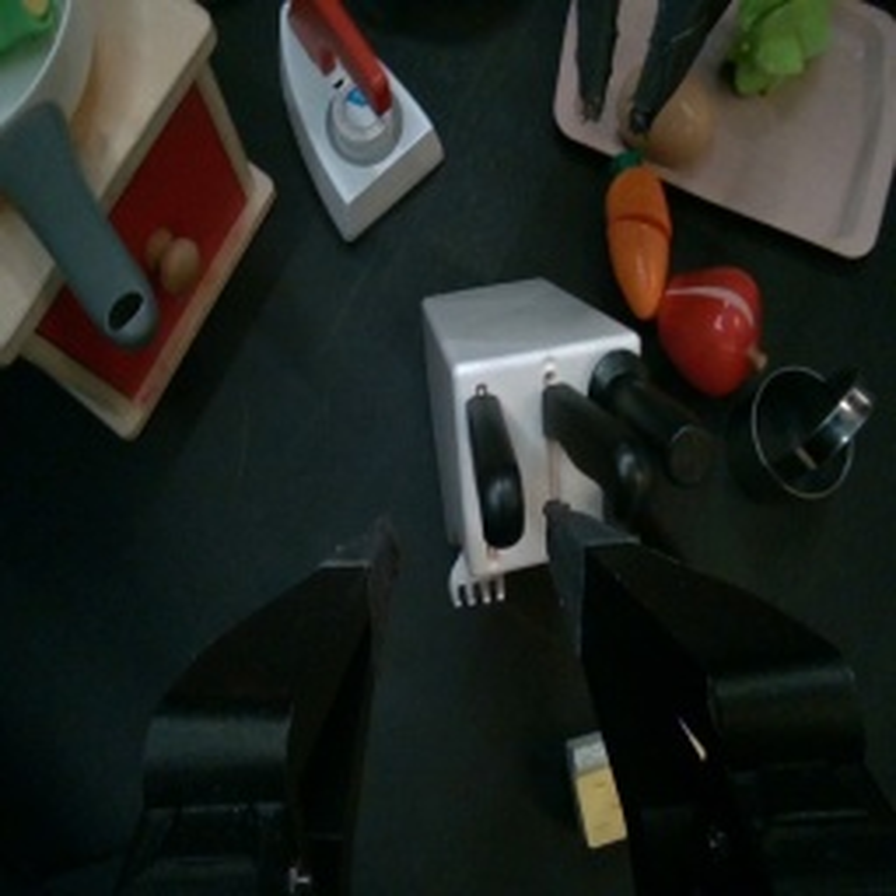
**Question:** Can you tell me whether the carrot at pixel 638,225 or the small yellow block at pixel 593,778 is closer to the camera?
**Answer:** The small yellow block.

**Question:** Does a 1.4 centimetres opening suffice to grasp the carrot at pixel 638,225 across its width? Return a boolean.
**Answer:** False

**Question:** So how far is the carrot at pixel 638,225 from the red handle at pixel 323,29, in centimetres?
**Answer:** 18.4 centimetres.

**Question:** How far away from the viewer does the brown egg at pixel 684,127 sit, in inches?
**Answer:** 12.4 inches.

